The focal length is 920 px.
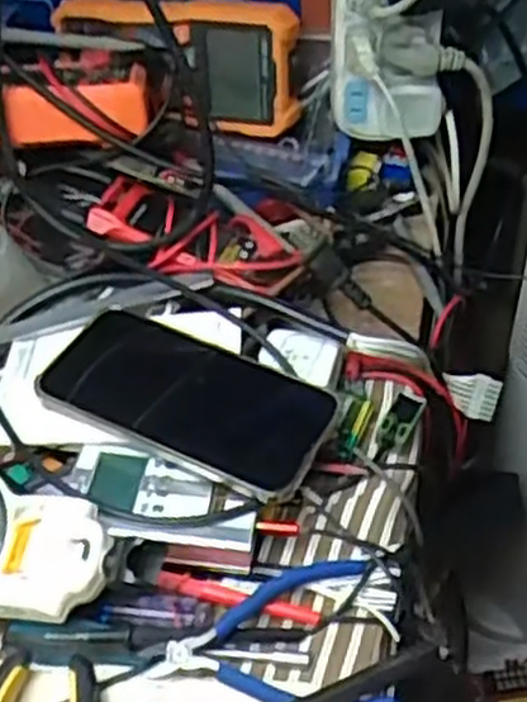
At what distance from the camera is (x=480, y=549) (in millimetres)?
986

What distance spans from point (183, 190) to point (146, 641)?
0.269m

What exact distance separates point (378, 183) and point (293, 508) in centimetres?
28.9

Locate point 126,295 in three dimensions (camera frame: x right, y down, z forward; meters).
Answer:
(-0.084, -0.034, 0.571)

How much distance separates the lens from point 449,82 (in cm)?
62.3

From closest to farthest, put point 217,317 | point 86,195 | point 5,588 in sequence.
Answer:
point 5,588 < point 217,317 < point 86,195

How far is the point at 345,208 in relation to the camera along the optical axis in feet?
2.102

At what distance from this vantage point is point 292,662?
45.8 centimetres

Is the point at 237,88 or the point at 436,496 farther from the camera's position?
the point at 436,496

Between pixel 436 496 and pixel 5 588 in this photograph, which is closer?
pixel 5 588

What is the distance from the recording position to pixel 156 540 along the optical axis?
471 millimetres

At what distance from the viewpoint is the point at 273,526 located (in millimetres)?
491

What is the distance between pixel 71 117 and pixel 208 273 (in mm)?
125

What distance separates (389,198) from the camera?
683mm

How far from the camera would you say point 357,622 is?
47.3cm

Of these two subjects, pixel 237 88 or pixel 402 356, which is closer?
pixel 402 356

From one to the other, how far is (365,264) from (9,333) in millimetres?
252

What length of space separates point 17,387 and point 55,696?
0.175 m

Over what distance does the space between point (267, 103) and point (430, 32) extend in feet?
0.391

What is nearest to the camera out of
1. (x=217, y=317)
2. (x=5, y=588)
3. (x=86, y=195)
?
(x=5, y=588)

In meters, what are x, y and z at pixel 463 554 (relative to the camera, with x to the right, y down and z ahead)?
(0.218, 0.222, 0.987)

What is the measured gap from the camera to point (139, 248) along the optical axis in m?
0.584

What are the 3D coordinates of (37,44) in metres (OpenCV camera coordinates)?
(-0.150, -0.204, 0.631)
